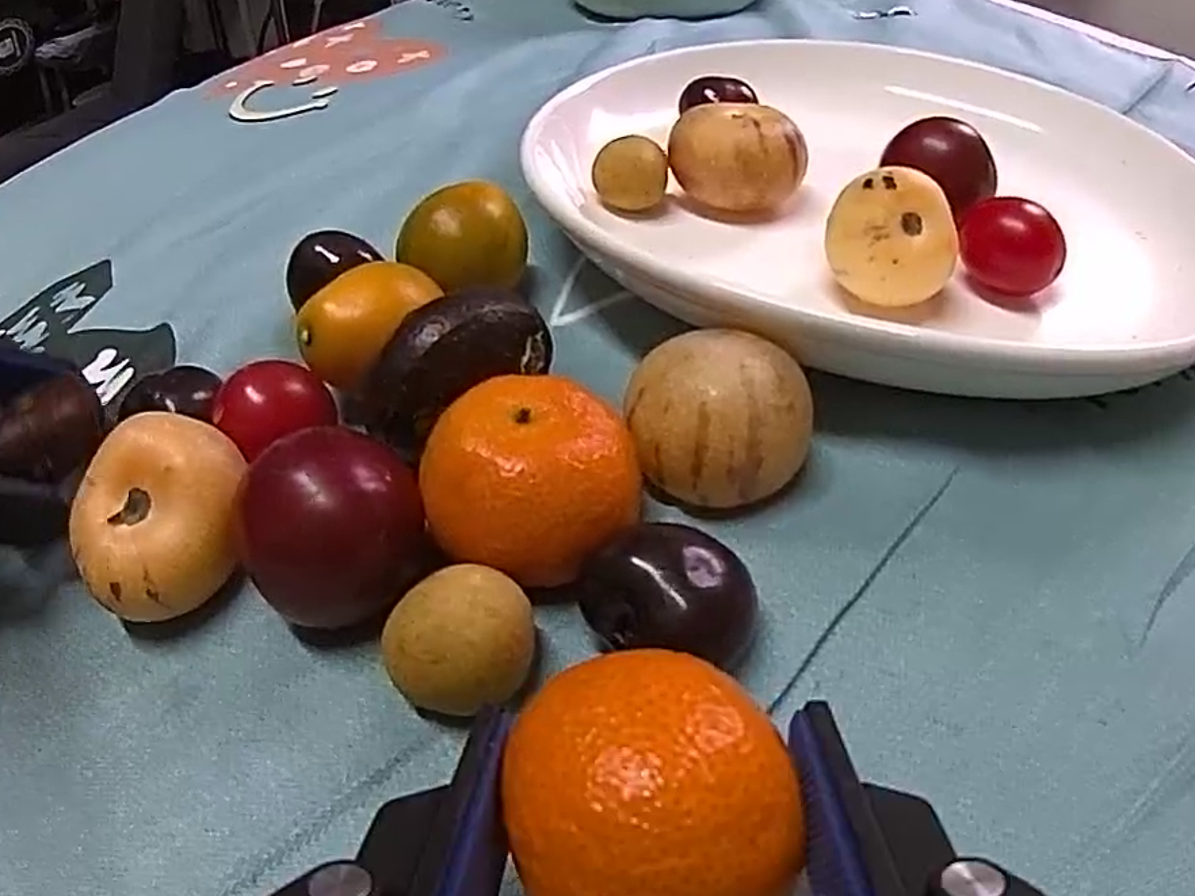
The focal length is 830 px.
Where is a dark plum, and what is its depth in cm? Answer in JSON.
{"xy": [668, 587], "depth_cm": 14.4}
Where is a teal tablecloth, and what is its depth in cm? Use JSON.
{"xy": [1011, 580], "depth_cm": 16.7}
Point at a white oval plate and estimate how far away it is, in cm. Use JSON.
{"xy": [1146, 269], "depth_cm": 24.7}
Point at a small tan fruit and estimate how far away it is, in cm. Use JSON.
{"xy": [458, 641], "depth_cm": 13.9}
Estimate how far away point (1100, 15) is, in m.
0.836
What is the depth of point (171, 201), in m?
0.305
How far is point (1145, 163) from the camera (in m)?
0.272
